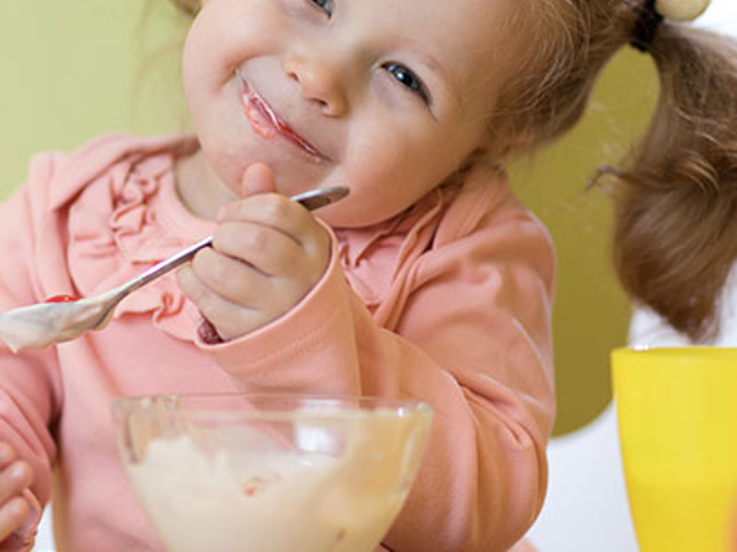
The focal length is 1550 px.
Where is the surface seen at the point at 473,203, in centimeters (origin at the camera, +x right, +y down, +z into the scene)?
(7, -5, 105)

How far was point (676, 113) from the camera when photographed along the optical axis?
1092 millimetres

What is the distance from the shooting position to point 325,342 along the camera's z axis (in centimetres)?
80

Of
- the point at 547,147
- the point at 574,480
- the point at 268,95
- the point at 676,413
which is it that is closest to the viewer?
the point at 676,413

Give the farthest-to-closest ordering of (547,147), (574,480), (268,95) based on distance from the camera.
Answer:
1. (574,480)
2. (547,147)
3. (268,95)

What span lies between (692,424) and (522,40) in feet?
1.41

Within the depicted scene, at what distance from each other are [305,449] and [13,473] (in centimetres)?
19

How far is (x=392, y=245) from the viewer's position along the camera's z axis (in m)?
1.04

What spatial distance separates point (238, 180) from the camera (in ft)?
3.30

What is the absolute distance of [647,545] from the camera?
26.5 inches

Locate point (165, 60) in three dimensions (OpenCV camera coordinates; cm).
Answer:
(-15, -16, 116)

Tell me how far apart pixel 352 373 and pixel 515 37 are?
1.01 feet

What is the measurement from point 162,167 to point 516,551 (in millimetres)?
377

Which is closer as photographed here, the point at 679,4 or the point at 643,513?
the point at 643,513

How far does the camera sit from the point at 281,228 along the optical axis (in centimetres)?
78

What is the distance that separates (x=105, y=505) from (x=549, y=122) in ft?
1.36

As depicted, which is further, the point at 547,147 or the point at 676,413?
the point at 547,147

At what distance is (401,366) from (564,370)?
30cm

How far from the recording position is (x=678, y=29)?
1131 mm

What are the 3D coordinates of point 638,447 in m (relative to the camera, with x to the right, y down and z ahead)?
(0.12, 0.07, 0.68)

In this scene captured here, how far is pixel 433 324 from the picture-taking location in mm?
973

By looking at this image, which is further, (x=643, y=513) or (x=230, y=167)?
(x=230, y=167)

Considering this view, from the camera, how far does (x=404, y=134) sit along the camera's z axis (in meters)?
0.97
